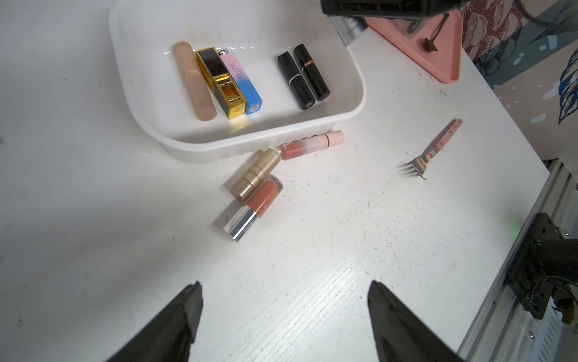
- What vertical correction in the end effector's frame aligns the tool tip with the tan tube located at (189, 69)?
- 8.5 cm up
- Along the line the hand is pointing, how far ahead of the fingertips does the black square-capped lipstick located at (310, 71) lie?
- about 25.5 cm
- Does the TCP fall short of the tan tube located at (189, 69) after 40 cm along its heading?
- no
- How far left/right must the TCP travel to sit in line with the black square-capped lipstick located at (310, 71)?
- 3.5 cm to the right
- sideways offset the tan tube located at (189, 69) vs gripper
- 10.6 cm to the left
